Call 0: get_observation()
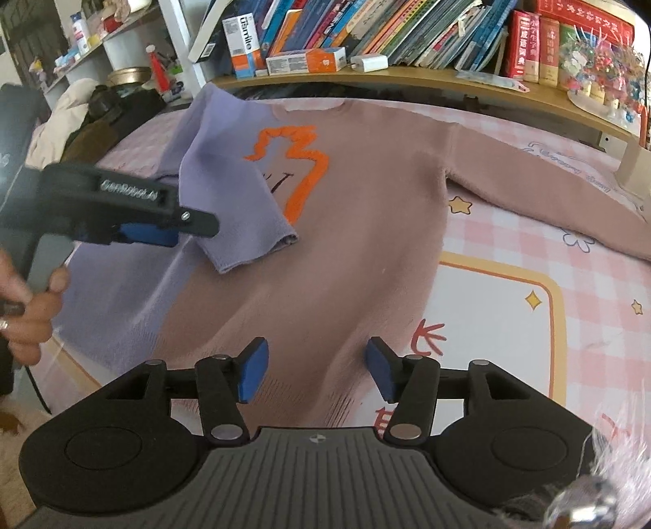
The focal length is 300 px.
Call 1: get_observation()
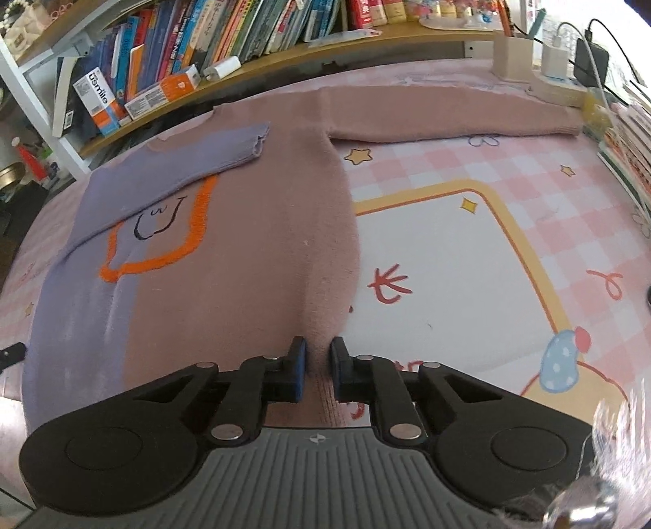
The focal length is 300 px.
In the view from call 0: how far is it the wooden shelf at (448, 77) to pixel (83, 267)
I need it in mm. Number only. 572
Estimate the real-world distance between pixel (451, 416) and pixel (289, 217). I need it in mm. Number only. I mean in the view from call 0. 196
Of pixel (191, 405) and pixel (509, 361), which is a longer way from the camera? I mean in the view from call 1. pixel (509, 361)
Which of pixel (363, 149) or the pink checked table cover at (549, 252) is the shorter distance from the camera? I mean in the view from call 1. pink checked table cover at (549, 252)
